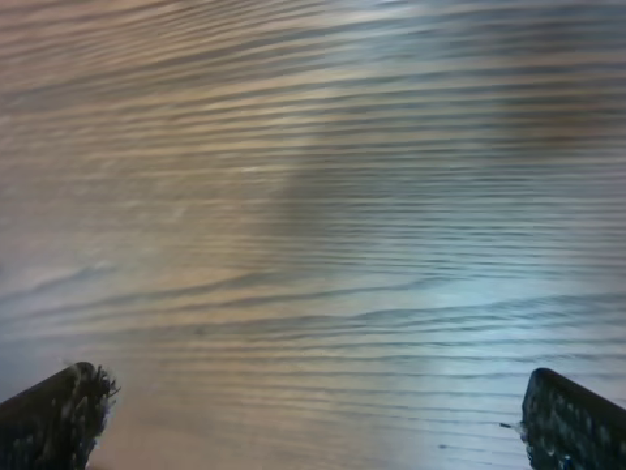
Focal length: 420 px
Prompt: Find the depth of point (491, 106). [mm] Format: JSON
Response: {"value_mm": 128}

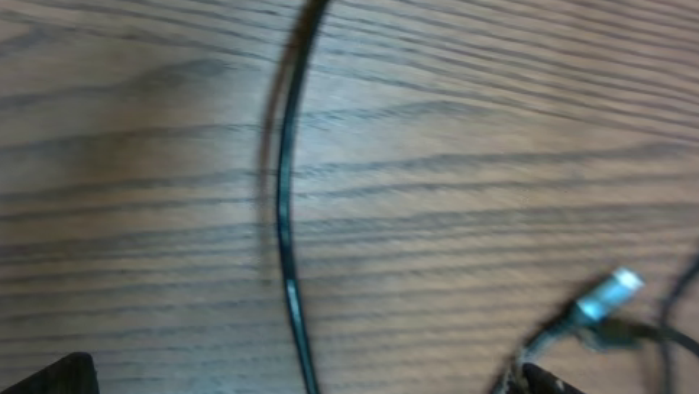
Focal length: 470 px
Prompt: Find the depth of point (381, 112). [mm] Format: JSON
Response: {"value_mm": 169}

